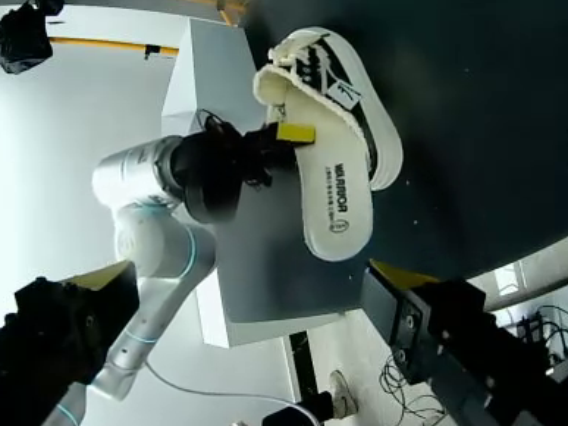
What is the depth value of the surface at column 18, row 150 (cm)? 124.9 cm
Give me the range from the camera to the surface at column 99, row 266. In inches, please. 53.7 in
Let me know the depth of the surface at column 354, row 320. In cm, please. 144.6 cm
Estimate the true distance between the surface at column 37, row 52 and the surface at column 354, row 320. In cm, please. 204.7 cm
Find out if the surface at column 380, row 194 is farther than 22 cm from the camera yes
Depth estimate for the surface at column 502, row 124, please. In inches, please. 8.1 in
